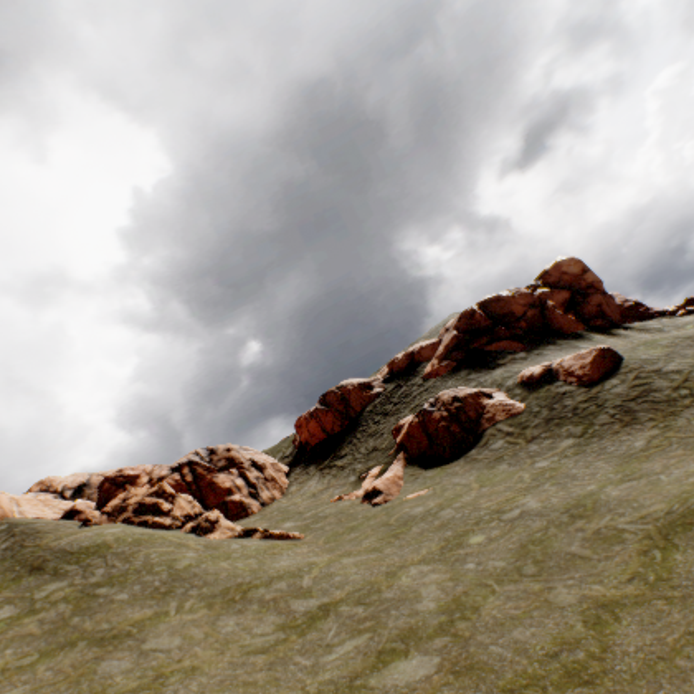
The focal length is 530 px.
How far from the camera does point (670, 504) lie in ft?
45.7

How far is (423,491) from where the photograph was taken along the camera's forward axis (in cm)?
2422

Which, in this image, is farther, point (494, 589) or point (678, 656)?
point (494, 589)

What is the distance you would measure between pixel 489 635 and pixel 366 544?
8799mm

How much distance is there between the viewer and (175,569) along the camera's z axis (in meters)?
17.8

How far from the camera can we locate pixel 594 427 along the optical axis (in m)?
22.7

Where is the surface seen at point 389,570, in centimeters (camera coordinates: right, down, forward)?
(131, 707, 1590)

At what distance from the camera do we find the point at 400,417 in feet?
116

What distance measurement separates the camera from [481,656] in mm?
10337

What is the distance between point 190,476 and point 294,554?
51.8 feet

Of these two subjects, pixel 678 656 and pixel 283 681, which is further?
pixel 283 681

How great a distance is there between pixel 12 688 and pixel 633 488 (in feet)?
58.3

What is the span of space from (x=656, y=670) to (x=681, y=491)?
7248 mm

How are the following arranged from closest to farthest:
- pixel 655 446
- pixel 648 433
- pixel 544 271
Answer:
pixel 655 446, pixel 648 433, pixel 544 271

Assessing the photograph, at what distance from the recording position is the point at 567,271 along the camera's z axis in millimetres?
46397

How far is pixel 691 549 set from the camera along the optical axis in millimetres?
11857

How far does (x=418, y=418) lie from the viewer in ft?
99.4

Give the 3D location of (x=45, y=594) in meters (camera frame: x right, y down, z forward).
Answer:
(-10.22, 8.45, 16.97)

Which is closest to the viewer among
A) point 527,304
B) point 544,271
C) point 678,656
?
point 678,656

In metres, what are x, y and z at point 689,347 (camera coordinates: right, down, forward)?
(16.56, 0.24, 25.99)

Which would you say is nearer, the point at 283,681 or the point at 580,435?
the point at 283,681

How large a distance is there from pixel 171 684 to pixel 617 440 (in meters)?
18.1

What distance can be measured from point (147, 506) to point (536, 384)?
69.4ft
